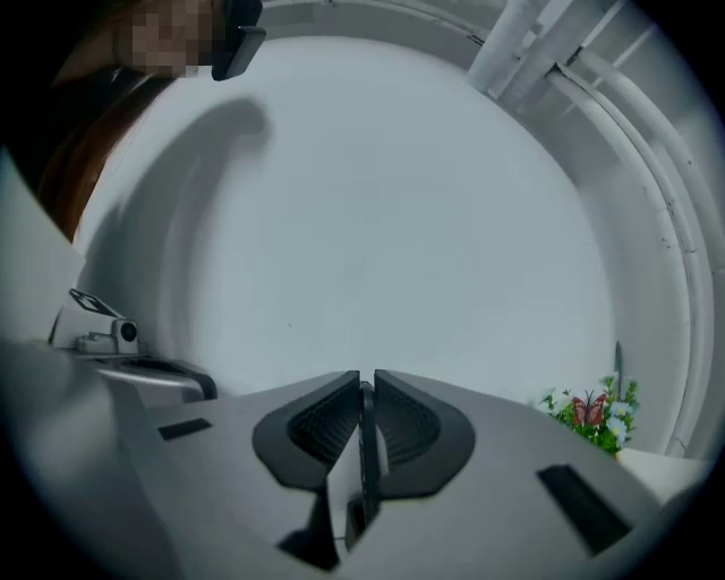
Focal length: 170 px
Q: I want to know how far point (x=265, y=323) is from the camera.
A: 15.0 cm
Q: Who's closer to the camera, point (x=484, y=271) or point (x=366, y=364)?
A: point (x=366, y=364)
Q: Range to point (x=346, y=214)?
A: 18.4 cm
